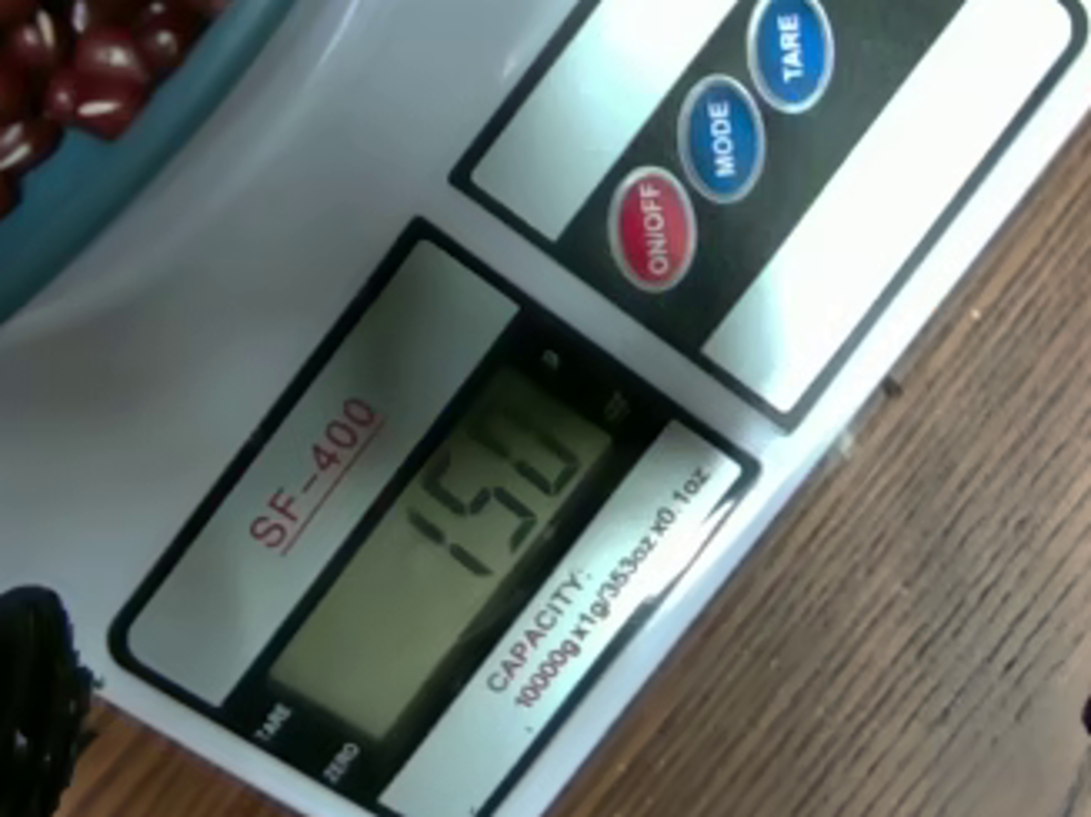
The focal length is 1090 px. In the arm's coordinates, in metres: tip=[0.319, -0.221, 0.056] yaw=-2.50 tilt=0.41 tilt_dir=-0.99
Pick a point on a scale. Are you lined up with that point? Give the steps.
Scale: at (392, 431)
Where the gripper would land: (598, 511)
Offset right in the picture ≈ -0.026 m
Offset up in the picture ≈ 0.012 m
Picture right, in the arm's axes = (cos(yaw), sin(yaw)) = (cos(-2.50), sin(-2.50)) = (-0.801, -0.598)
Picture up, in the arm's axes = (-sin(yaw), cos(yaw)) = (0.598, -0.801)
Move = offset right × picture right + offset up × picture up = -0.026 × (-0.801, -0.598) + 0.012 × (0.598, -0.801) = (0.028, 0.006) m
Target = tip + move = (0.319, -0.221) + (0.028, 0.006) = (0.347, -0.215) m
Distance to move = √(0.028² + 0.006²) = 0.029 m
Lined up (within 0.02 m)? 0.029 ≥ 0.02, so no
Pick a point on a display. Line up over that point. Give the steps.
Display: at (452, 545)
Where the gripper would land: (598, 511)
Offset right in the picture ≈ -0.019 m
Offset up in the picture ≈ -0.003 m
Picture right, in the arm's axes = (cos(yaw), sin(yaw)) = (cos(-2.50), sin(-2.50)) = (-0.801, -0.598)
Picture up, in the arm's axes = (-sin(yaw), cos(yaw)) = (0.598, -0.801)
Move = offset right × picture right + offset up × picture up = -0.019 × (-0.801, -0.598) + (-0.003) × (0.598, -0.801) = (0.013, 0.014) m
Target = tip + move = (0.319, -0.221) + (0.013, 0.014) = (0.332, -0.207) m
Distance to move = √(0.013² + 0.014²) = 0.019 m
Lined up already (within 0.02 m)? 0.019 < 0.02, so yes
